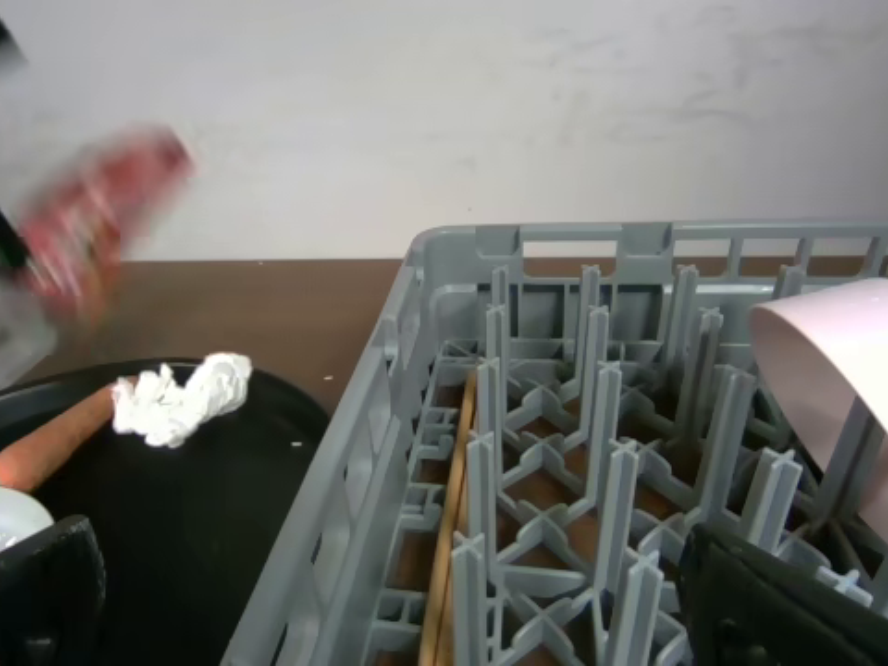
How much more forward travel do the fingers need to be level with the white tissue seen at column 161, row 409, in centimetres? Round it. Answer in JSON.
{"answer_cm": 26}

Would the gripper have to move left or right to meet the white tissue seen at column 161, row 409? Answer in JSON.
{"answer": "left"}

